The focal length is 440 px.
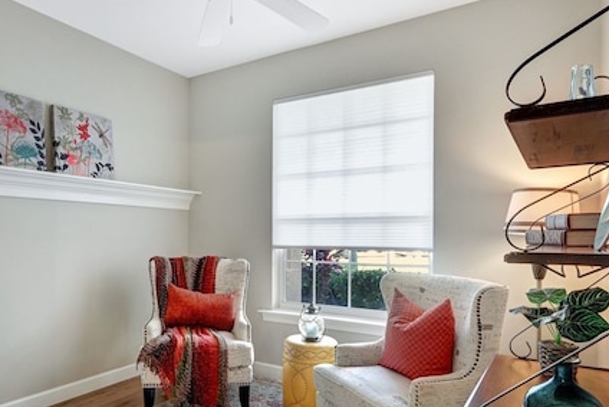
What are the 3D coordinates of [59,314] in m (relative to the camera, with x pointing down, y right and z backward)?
(0.82, -1.82, -3.04)

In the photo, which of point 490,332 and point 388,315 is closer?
point 490,332

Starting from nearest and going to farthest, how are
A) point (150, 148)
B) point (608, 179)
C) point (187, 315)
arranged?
1. point (608, 179)
2. point (187, 315)
3. point (150, 148)

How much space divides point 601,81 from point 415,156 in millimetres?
1086

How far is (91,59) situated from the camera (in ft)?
11.2

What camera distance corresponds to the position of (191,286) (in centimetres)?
344

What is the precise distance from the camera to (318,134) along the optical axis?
3672mm

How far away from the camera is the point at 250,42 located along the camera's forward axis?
362cm

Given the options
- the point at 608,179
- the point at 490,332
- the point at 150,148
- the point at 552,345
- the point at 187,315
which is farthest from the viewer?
the point at 150,148

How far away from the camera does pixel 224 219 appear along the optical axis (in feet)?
13.3

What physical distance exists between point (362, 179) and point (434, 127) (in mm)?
616

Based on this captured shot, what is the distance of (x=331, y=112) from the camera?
143 inches

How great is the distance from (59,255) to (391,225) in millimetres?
2473

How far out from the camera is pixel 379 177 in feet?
11.2

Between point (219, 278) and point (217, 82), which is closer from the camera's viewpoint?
point (219, 278)

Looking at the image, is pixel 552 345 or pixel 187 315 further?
pixel 187 315

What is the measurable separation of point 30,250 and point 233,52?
226 centimetres

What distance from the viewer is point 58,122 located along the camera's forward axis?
3097 millimetres

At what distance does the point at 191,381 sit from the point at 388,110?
2.39m

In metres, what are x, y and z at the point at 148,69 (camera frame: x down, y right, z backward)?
(-1.19, -1.41, -3.94)

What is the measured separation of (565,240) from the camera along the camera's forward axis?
1352 mm

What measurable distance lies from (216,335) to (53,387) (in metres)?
1.28

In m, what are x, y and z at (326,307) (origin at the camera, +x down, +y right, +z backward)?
(0.87, 0.17, -3.64)
